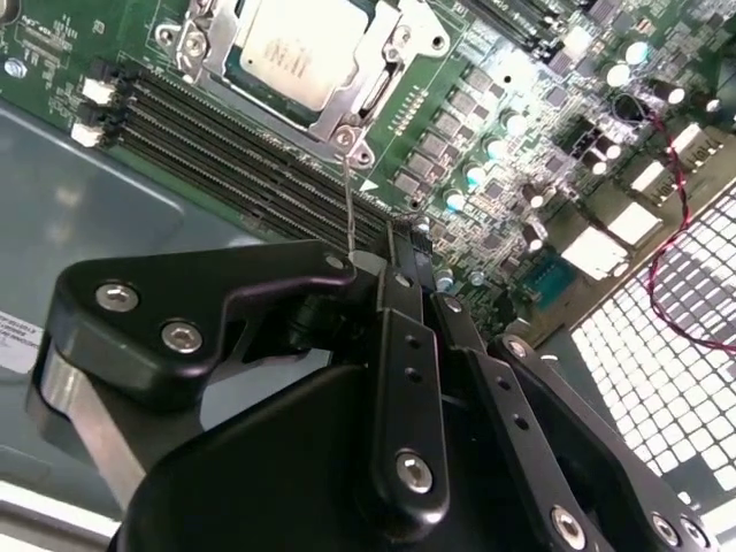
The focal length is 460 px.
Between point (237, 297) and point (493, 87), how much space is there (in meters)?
0.149

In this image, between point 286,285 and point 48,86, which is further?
point 48,86

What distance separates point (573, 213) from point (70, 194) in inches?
8.43

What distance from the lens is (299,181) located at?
21.1 cm

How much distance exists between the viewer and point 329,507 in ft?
0.204

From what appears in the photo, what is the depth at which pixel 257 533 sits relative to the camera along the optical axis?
0.181ft

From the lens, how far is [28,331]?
5.18 inches

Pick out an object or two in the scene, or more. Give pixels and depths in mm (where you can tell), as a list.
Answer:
- thin wire locking lever (349, 190)
- red wire (685, 211)
- cpu cover (386, 71): 180 mm

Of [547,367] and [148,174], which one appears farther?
[148,174]

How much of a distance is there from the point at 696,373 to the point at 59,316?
173 millimetres

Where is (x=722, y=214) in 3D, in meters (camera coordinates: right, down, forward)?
(0.131, -0.021, 0.165)

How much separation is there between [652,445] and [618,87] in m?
0.138

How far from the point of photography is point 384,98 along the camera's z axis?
18.6 centimetres

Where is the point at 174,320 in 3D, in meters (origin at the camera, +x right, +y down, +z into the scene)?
(-0.031, 0.008, 0.074)

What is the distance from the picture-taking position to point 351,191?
0.693ft

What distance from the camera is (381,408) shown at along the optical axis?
0.241 feet

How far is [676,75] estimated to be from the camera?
0.595ft

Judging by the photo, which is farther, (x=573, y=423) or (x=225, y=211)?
(x=225, y=211)
